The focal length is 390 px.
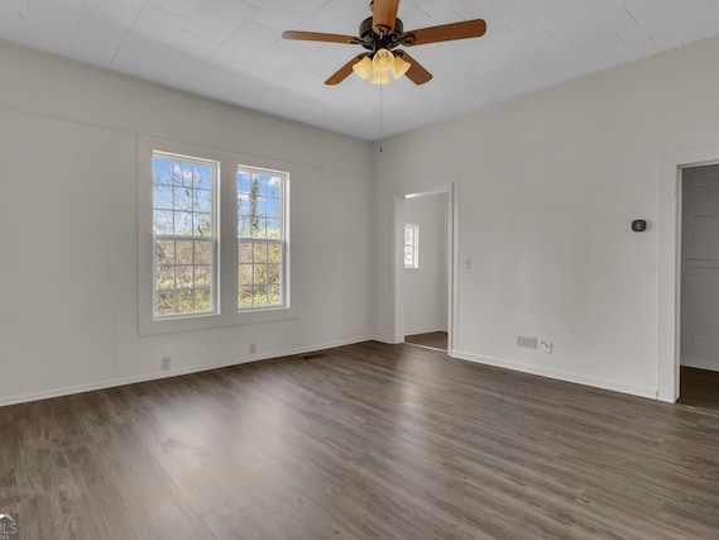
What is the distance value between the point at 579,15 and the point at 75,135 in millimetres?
4567

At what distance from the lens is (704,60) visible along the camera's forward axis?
140 inches

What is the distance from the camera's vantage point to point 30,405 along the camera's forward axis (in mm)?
3337

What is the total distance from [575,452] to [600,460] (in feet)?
0.50

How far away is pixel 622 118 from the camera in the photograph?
13.1 ft

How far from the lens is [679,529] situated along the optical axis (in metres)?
1.97

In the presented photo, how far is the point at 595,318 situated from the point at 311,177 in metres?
3.93

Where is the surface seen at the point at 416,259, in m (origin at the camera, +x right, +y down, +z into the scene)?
(1.04, -0.19, 7.25)

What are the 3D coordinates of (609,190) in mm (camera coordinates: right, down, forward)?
(2535, -810, 4064)

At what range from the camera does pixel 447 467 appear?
2485 mm

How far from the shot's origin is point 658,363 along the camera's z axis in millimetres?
3764

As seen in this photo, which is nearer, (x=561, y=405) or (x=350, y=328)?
(x=561, y=405)

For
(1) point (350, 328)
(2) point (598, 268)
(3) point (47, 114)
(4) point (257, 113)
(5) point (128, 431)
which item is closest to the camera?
(5) point (128, 431)

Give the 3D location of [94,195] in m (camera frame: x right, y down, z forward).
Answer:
(-2.65, -0.75, 3.76)

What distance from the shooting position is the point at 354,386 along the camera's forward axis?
407cm

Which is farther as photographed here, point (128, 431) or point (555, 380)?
point (555, 380)

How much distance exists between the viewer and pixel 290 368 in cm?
469

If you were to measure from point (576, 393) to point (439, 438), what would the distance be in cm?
187

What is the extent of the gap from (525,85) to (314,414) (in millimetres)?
4086

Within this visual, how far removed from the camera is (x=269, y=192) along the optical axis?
528 centimetres

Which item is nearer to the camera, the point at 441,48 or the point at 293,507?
the point at 293,507

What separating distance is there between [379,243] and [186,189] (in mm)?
3079

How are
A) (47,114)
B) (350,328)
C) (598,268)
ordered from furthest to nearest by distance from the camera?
(350,328) > (598,268) > (47,114)
